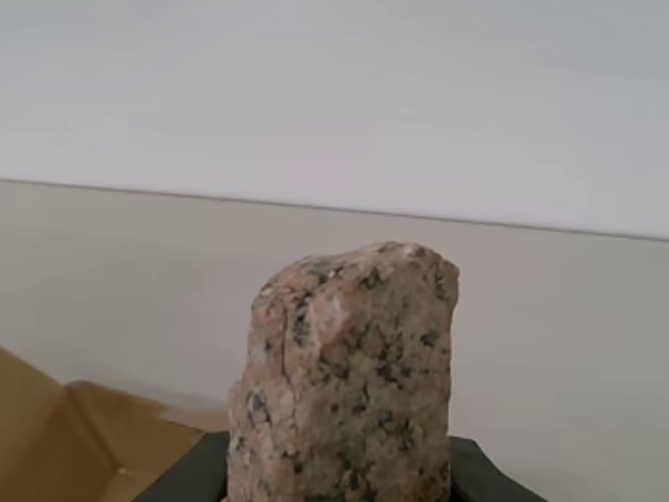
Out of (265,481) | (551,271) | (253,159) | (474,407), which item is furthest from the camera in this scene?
(253,159)

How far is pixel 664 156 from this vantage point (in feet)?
1.91

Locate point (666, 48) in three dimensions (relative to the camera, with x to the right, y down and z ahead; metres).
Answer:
(0.215, -0.131, 0.526)

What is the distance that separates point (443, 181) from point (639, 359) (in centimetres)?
21.5

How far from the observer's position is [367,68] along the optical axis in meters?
0.60

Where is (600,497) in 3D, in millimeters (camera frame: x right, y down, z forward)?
(168, 157, 476)

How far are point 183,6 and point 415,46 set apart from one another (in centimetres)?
18.9

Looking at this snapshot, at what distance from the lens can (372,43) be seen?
58.6 centimetres

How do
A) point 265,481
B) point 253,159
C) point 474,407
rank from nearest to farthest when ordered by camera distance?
point 265,481, point 474,407, point 253,159

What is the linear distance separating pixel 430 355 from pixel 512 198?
1.916 ft

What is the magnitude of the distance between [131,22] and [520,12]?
31.4 cm

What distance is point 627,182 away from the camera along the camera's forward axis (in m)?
0.61

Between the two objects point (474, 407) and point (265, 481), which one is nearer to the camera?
point (265, 481)

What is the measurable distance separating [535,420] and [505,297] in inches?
4.65

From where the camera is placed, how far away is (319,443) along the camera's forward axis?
76mm

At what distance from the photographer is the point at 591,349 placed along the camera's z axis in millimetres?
562

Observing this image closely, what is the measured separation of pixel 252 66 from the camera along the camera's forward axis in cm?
63.3

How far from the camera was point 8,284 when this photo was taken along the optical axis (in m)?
0.73

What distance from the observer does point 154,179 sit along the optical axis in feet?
2.53

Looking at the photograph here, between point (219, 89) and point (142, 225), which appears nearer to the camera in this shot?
point (219, 89)

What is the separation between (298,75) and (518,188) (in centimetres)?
20.3

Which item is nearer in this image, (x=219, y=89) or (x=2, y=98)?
(x=219, y=89)

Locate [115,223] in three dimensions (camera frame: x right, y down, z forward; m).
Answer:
(-0.229, -0.029, 0.772)
